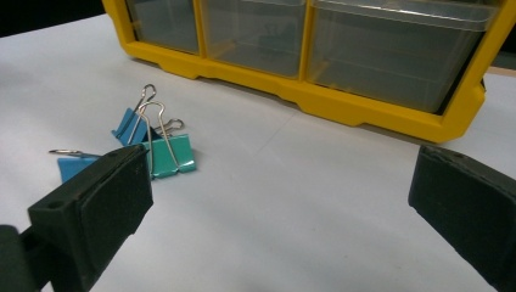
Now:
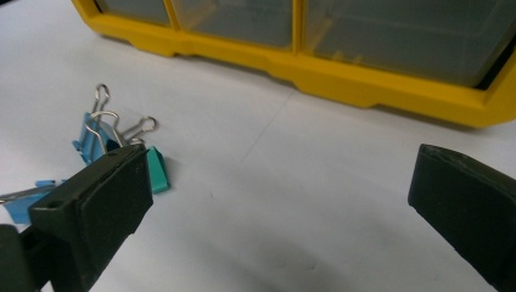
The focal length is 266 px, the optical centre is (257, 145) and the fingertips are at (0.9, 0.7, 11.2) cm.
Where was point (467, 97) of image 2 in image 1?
[429, 119]
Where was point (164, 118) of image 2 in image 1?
[189, 122]
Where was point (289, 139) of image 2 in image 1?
[293, 143]
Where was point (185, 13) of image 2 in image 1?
[212, 46]
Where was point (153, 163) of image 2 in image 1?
[185, 148]
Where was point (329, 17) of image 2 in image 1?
[326, 60]
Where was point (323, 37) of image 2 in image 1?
[321, 72]
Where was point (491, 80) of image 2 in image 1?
[444, 108]
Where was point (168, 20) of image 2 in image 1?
[197, 49]
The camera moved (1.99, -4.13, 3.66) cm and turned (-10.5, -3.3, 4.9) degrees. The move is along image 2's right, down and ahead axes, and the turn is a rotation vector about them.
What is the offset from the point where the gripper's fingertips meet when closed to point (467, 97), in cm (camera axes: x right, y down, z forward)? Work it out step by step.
Match in image 1: (429, 119)
Lens distortion: small
Corrected for the turn = (429, 119) rotated by (10.5, 3.3, -4.9) degrees = (454, 49)
Parallax in y = 49 − 97 = -48 px
Pixels from centre = 49 − 145 = -96 px
Depth = (focal length × move down − pixels from centre × move ahead) / parallax = (266 × (-4.13) − (-96) × 3.66) / (-48) = (-1098.58 − (-351.36)) / (-48) = -747.22 / (-48) = 15.6 cm
Right of the camera ≈ 12.5 cm
Down from the camera ≈ -2.8 cm
From the fingertips = (right, down, depth) − fingertips = (12.5, -2.8, 15.6) − (0.9, 0.7, 11.2) = (11.6, -3.5, 4.4) cm
Would the fingertips close on that exact spot? no
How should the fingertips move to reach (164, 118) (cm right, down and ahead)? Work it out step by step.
Match in image 1: (189, 122)
Lens distortion: small
Corrected for the turn = (189, 122) rotated by (10.5, 3.3, -4.9) degrees = (199, 78)
Parallax in y = 78 − 118 = -40 px
Pixels from centre = 78 − 145 = -67 px
Depth = (focal length × move down − pixels from centre × move ahead) / parallax = (266 × (-4.13) − (-67) × 3.66) / (-40) = (-1098.58 − (-245.22)) / (-40) = -853.36 / (-40) = 21.3 cm
Right of the camera = (x − centre x) × depth / focal length = (164 − 257) × 21.3 / 266 = -7.4 cm
Down from the camera = (y − centre y) × depth / focal length = (118 − 145) × 21.3 / 266 = -2.2 cm
From the fingertips = (right, down, depth) − fingertips = (-7.4, -2.2, 21.3) − (0.9, 0.7, 11.2) = (-8.3, -2.9, 10.1) cm
Would the fingertips close on that exact spot? no
